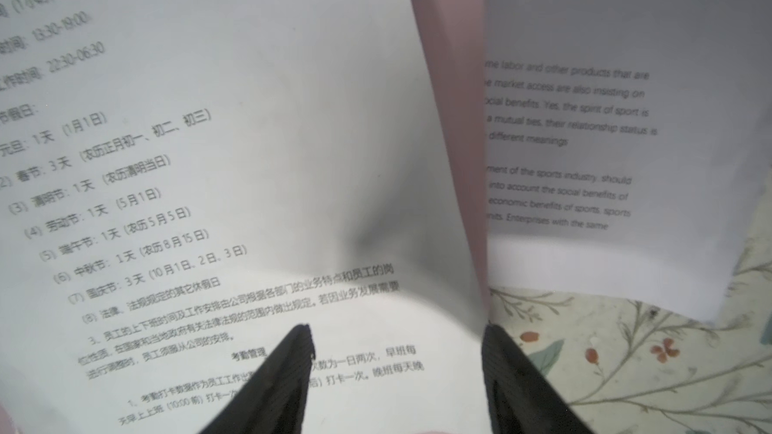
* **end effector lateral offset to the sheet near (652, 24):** Right by 94 millimetres.
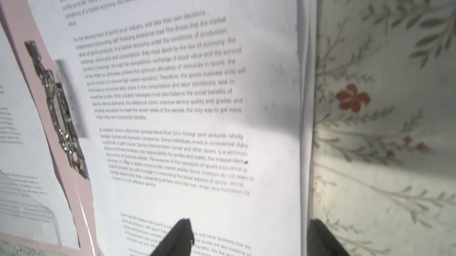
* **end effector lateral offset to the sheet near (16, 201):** Left by 332 millimetres.
